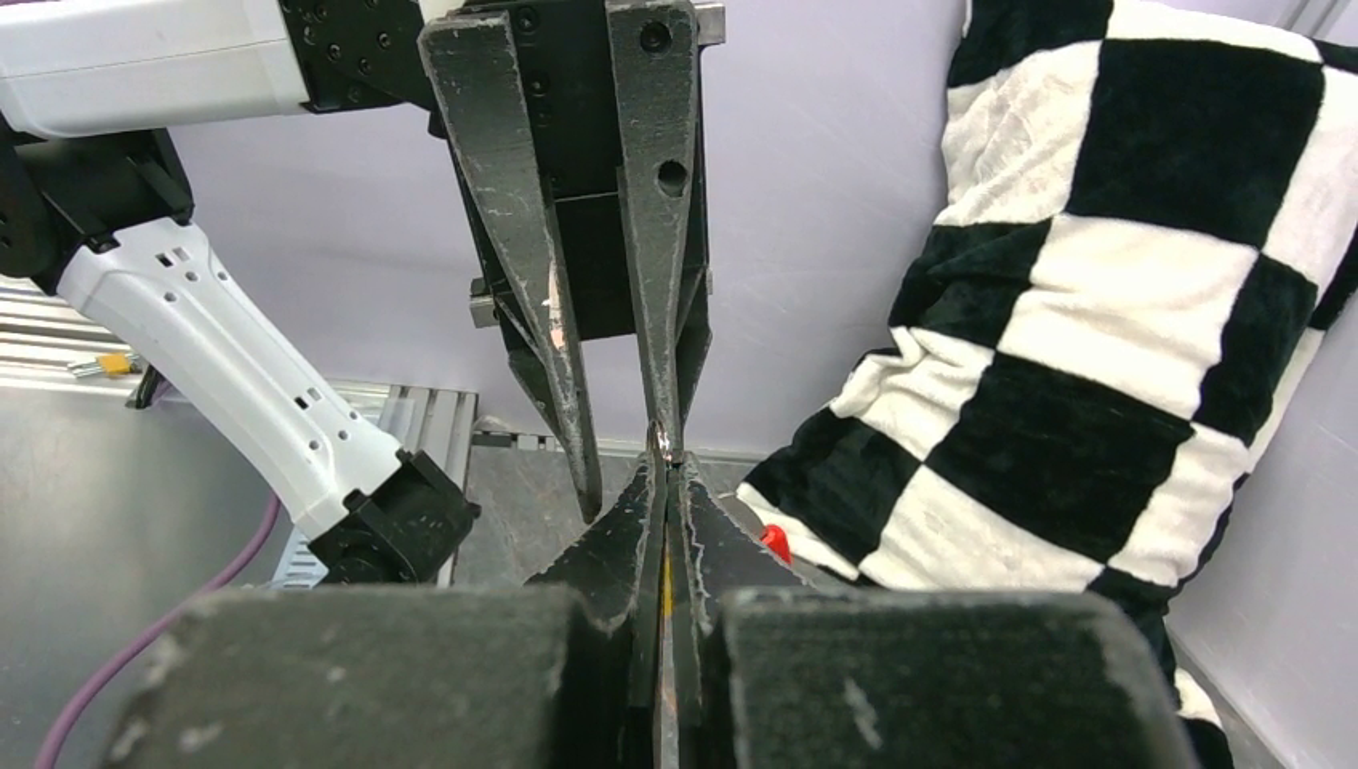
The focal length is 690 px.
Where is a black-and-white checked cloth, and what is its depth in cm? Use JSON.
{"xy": [1025, 457], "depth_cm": 56.5}
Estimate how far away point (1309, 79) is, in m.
0.525
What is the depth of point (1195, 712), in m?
0.598
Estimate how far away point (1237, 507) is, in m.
0.677
